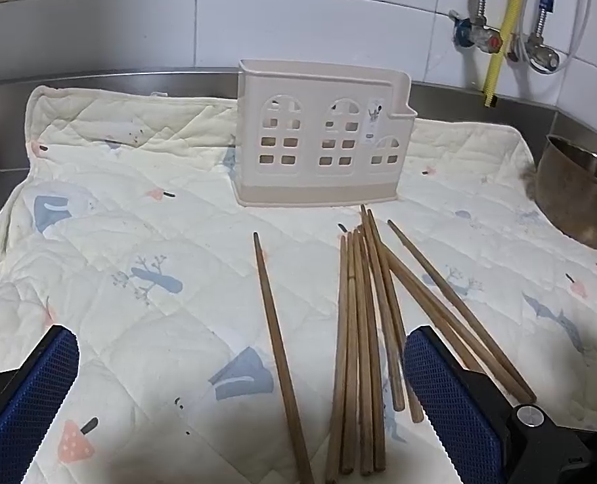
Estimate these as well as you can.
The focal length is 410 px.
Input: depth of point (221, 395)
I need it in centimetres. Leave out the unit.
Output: 23.7
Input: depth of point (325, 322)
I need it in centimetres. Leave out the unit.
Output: 30.4
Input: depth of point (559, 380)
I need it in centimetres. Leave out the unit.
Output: 26.9
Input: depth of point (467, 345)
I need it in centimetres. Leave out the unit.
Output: 29.9
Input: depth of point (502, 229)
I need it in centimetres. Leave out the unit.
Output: 45.1
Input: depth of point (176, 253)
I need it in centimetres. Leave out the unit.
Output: 34.0
